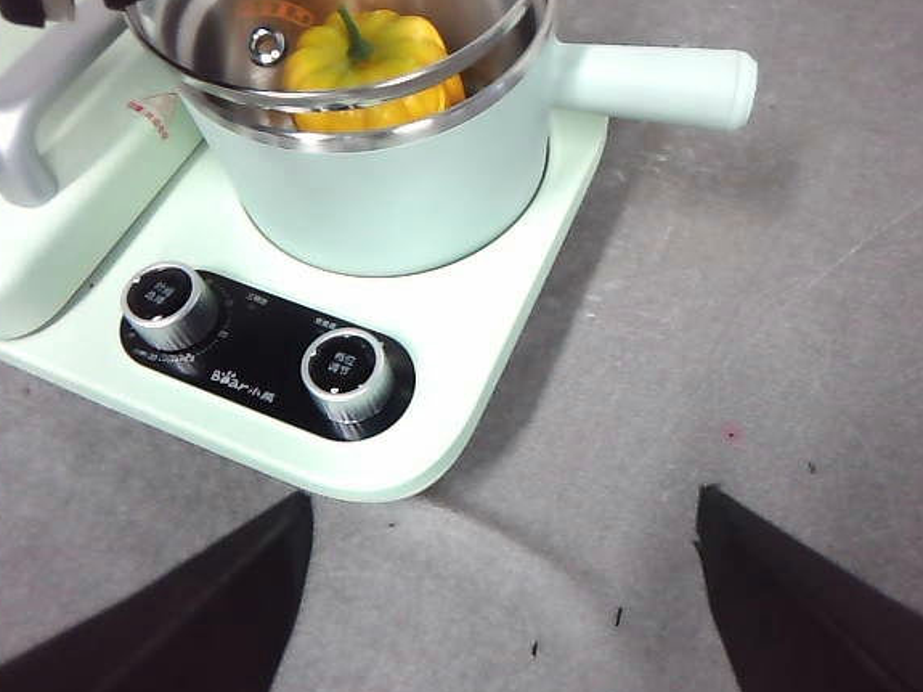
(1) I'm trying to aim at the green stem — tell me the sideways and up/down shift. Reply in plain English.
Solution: The sideways and vertical offset from the gripper's axis to the green stem is 6.1 centimeters left and 7.6 centimeters up.
